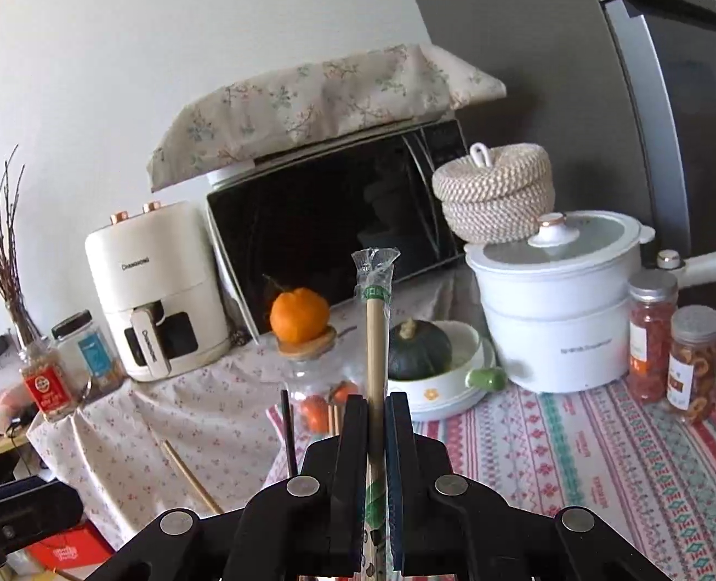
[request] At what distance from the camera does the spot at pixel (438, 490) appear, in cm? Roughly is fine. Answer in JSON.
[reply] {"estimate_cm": 8}
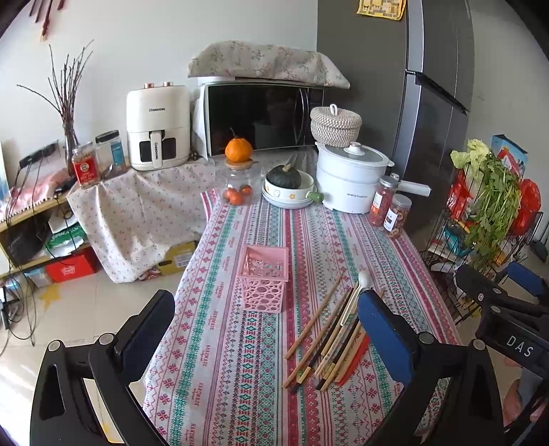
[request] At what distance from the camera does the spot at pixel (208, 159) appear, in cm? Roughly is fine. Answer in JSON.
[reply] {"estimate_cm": 71}
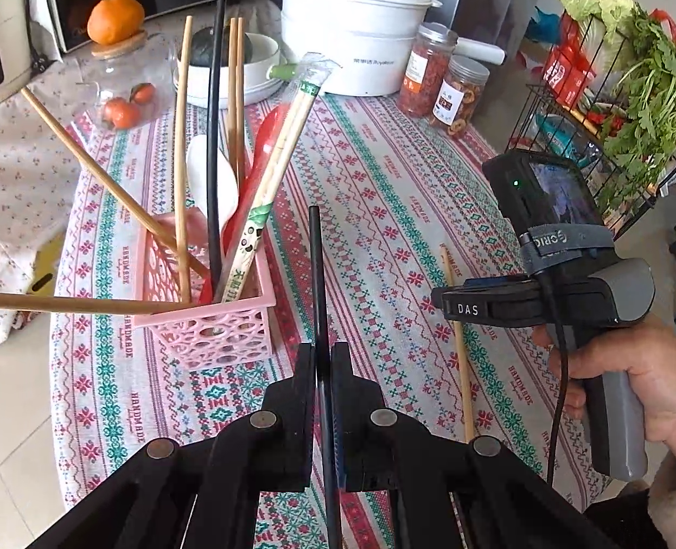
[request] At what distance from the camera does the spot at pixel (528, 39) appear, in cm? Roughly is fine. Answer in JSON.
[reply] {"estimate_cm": 179}
